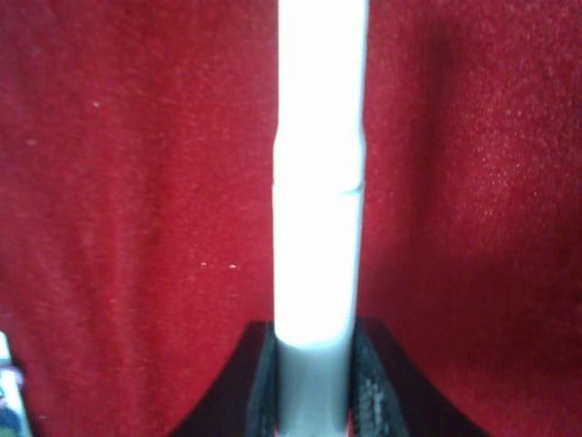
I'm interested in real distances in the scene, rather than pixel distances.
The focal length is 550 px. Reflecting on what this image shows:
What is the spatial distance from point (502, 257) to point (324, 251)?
4.37 inches

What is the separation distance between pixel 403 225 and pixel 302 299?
0.089 metres

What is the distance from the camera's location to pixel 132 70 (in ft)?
0.529

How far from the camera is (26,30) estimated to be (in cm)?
15.6

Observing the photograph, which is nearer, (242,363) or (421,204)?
(242,363)

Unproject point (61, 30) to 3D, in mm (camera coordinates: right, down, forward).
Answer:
(-65, -53, 156)

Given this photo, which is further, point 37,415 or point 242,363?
point 37,415

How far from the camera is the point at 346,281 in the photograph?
10.3 centimetres

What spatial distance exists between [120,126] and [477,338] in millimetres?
141

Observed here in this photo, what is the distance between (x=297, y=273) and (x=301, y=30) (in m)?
0.042

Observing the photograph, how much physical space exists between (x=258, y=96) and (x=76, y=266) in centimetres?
8.1

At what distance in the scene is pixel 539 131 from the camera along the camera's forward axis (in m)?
0.174

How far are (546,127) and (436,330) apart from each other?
7.7 cm

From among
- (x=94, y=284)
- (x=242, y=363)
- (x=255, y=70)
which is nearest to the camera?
(x=242, y=363)

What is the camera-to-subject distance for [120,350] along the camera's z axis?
0.636 ft

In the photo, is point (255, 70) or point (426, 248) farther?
point (426, 248)

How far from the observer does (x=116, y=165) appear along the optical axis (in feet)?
0.559

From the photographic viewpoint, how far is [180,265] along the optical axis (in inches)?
7.23

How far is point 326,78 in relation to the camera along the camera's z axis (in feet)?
0.300

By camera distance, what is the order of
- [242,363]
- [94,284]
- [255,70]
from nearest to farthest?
[242,363], [255,70], [94,284]

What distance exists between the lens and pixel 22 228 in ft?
0.579

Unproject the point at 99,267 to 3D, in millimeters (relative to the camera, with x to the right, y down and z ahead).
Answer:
(-63, 16, 182)

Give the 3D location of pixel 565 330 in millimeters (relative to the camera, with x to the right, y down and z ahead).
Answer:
(97, 40, 200)
